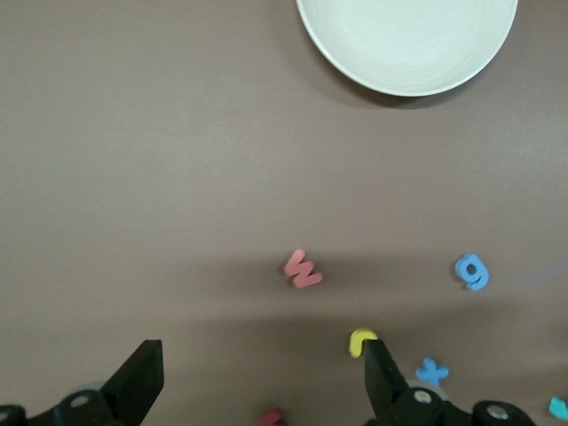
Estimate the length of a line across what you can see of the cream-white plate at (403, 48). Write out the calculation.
True size ≈ 16.0 cm
Opposite edges: (319, 48), (500, 48)
Size in the image = 500 - 319 = 181 px
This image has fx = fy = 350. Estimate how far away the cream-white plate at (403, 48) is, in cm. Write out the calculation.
Depth = focal length · true size / size in the image = 350 · 16.0 / 181 = 30.9 cm
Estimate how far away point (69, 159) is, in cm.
29.7
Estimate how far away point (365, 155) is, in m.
0.318
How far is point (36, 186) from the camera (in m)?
0.296
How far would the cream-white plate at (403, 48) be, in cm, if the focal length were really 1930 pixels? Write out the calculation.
Depth = focal length · true size / size in the image = 1930 · 16.0 / 181 = 170.6 cm
